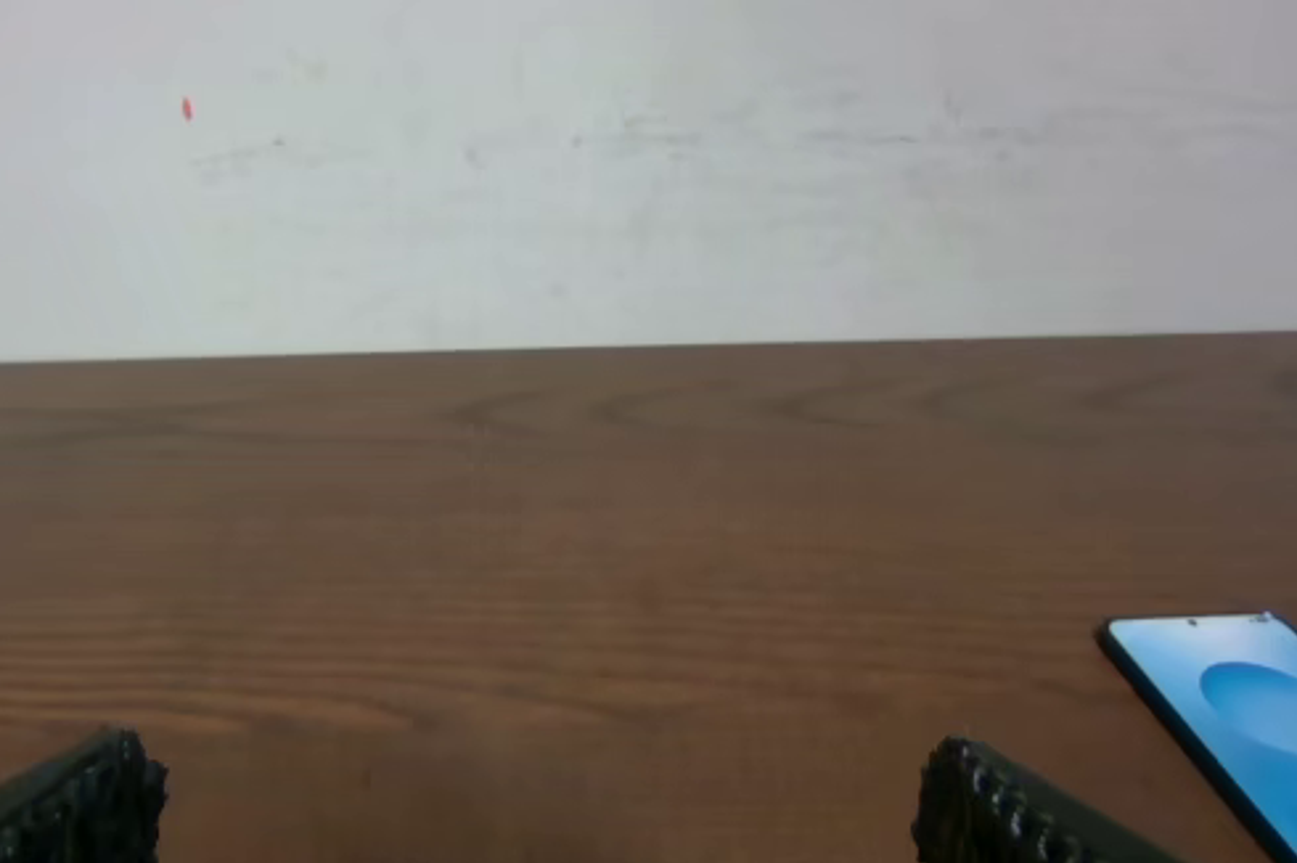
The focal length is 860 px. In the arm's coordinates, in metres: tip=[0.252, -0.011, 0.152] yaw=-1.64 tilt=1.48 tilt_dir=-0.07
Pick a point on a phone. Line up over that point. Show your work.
Phone: at (1266, 713)
Where the gripper would land: below the image
Offset right in the image ≈ 0.258 m
Offset up in the image ≈ 0.153 m
Image right, in the arm's axes = (cos(yaw), sin(yaw)) = (cos(-1.64), sin(-1.64)) = (-0.069, -0.998)
Image up, in the arm's axes = (-sin(yaw), cos(yaw)) = (0.998, -0.069)
Move = offset right × image right + offset up × image up = 0.258 × (-0.069, -0.998) + 0.153 × (0.998, -0.069) = (0.135, -0.268) m
Goal = tip + move = (0.252, -0.011) + (0.135, -0.268) = (0.387, -0.279) m
Distance to move = √(0.135² + (-0.268)²) = 0.300 m
Already lined up (within 0.02 m)? 0.300 ≥ 0.02, so no
